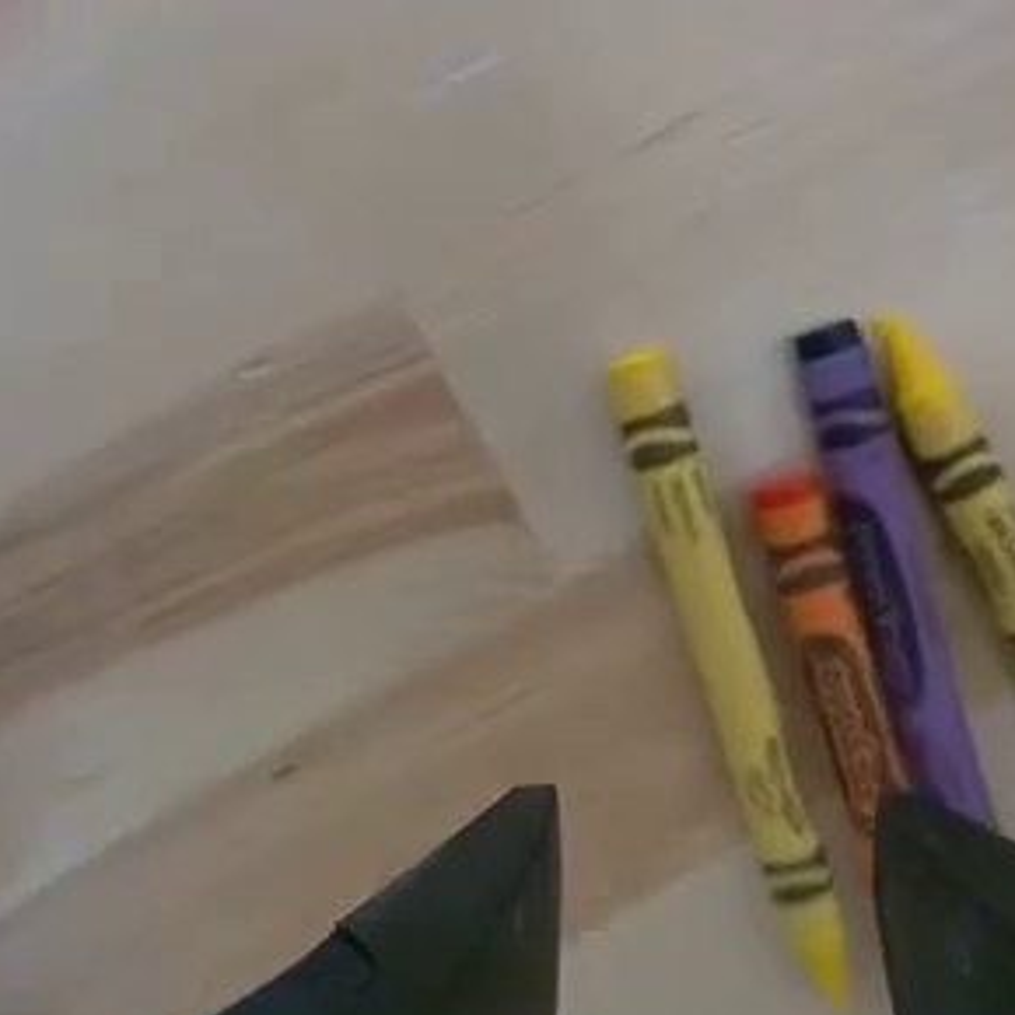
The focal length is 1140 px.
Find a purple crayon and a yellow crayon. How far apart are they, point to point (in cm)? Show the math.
Purple crayon: pixel (876, 505), depth ≈ 14.1 cm
Yellow crayon: pixel (645, 386), depth ≈ 13.9 cm
Offset in the image plane ≈ 3.2 cm
Depth offset = 14.1 − 13.9 = 0.2 cm
Distance = √(offset in the image plane² + depth offset²) = √(3.2² + 0.2²) = 3.2 cm
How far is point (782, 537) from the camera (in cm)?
14.2
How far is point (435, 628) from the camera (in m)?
0.146
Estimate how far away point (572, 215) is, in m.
0.137
